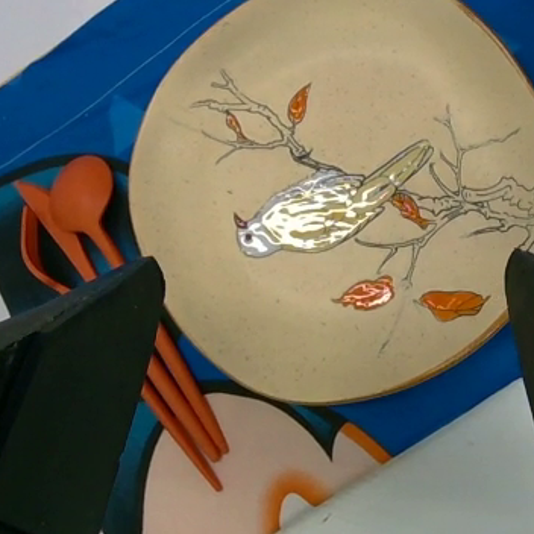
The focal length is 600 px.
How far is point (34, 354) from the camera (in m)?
0.092
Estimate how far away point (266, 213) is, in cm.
29.4
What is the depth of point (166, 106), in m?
0.301
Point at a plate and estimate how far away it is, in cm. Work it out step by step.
Pixel: (320, 97)
Endpoints: (172, 316), (513, 60)
Apparent size = sqrt((513 - 172)^2 + (316 - 60)^2) = 426 px
Real size ≈ 19.2 cm
Depth = focal length * real size / apparent size = 600 * 19.2 / 426 = 27.0 cm
